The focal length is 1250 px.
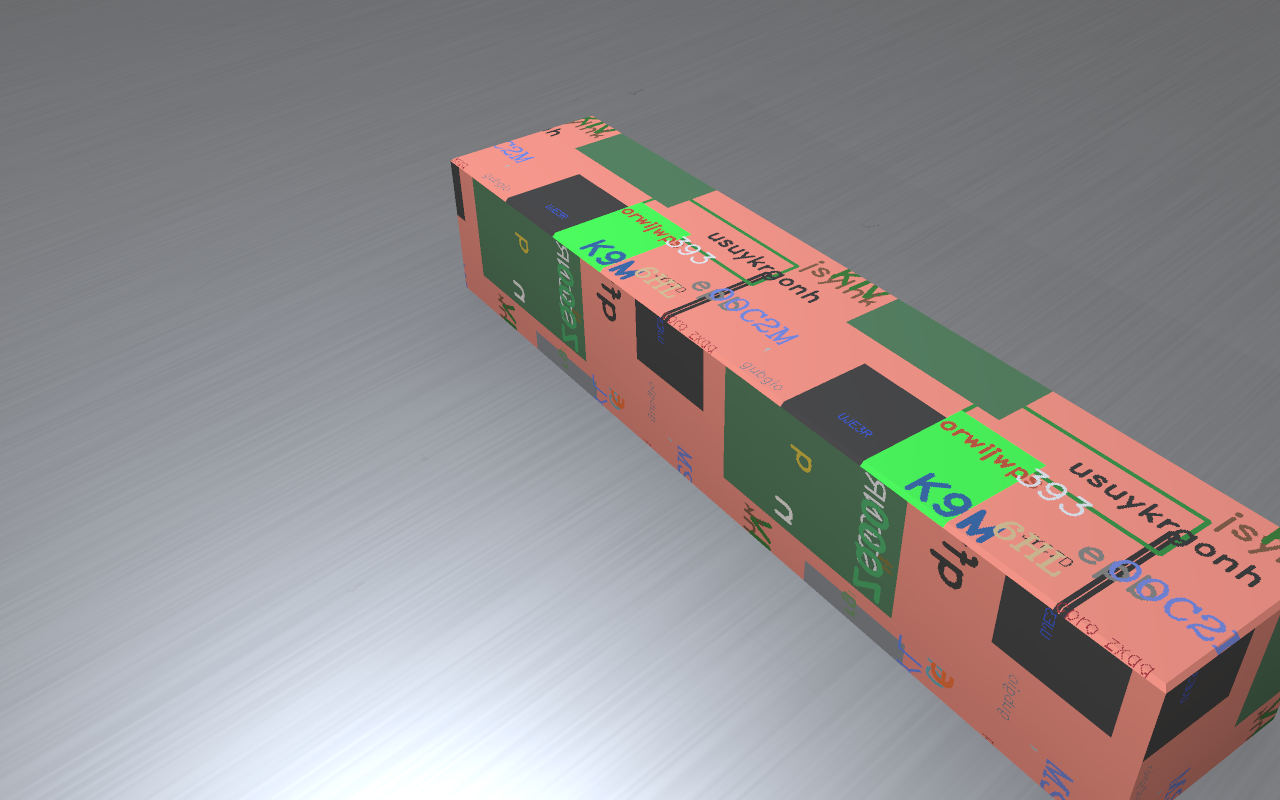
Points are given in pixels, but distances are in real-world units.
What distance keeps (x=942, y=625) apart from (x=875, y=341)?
2.30 inches

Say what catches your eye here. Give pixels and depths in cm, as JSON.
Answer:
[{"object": "box", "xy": [894, 466], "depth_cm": 21.0}]

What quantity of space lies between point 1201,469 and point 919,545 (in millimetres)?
95

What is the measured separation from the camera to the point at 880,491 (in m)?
0.209

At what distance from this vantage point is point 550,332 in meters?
0.297

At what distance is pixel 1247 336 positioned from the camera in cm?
30.5

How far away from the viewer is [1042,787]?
0.202 meters

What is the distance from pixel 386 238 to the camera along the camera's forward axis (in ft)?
1.163

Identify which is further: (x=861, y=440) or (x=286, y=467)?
(x=286, y=467)

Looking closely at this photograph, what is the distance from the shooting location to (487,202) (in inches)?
11.79

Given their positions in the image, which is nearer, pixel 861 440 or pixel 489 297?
pixel 861 440

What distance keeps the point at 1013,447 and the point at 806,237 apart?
14.7 centimetres

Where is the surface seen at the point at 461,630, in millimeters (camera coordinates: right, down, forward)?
(-34, 43, 234)

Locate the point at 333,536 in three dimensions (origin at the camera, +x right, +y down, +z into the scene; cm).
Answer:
(-6.3, 2.8, 25.5)

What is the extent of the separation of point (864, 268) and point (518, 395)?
0.104 m

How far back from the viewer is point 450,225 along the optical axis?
36.0 centimetres

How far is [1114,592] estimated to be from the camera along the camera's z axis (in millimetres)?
185

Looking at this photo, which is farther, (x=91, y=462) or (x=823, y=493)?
(x=91, y=462)
